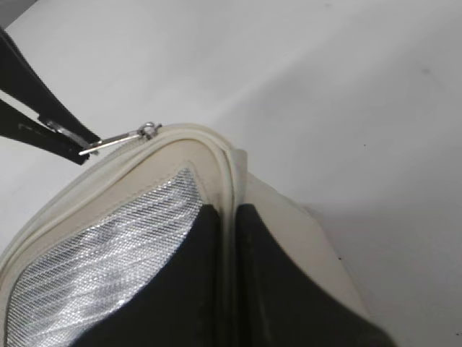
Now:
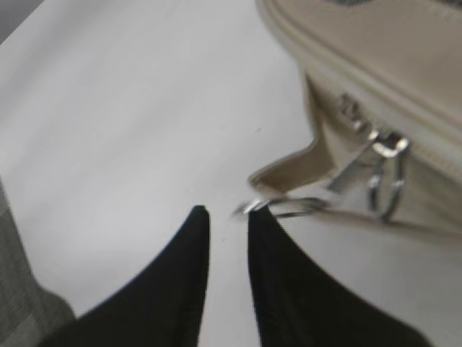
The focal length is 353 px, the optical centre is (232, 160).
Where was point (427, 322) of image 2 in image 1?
out of view
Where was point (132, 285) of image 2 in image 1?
on the gripper
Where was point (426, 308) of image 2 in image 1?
out of view
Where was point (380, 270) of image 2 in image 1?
out of view
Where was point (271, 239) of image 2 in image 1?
on the gripper
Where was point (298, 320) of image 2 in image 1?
on the gripper
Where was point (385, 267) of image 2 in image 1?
out of view
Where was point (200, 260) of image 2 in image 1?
on the gripper
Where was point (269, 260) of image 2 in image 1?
on the gripper
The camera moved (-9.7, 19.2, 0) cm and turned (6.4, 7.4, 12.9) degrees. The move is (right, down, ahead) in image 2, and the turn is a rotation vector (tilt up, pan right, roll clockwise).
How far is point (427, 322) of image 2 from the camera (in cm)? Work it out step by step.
In image 1: out of view, so can't triangulate
Depth by eye ≈ 13.3 cm
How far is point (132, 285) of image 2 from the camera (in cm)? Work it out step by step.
In image 1: it moves with the camera, so can't triangulate
Depth by eye ≈ 7.5 cm
